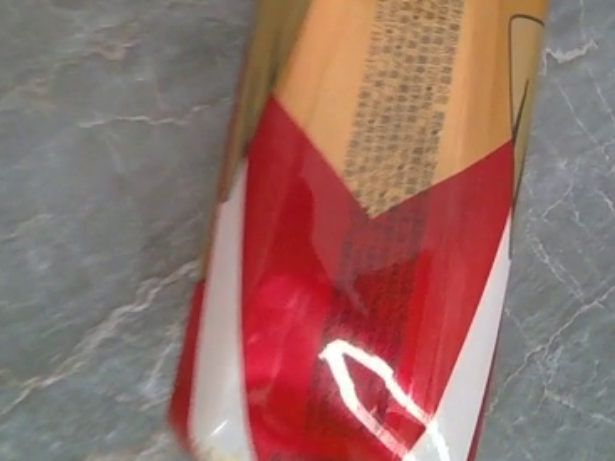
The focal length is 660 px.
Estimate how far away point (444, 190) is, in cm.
12.8
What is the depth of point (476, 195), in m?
0.131
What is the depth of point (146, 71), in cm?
19.1
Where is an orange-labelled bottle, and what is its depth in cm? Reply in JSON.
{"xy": [349, 304], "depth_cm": 12.6}
